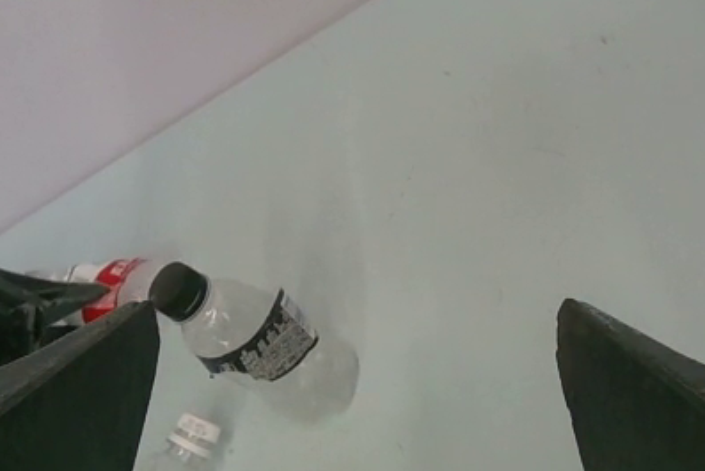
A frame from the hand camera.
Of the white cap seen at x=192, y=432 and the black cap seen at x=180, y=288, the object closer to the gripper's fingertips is the black cap.
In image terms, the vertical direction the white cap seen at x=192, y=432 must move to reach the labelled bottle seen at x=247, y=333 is up.
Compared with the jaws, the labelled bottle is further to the left in the image.
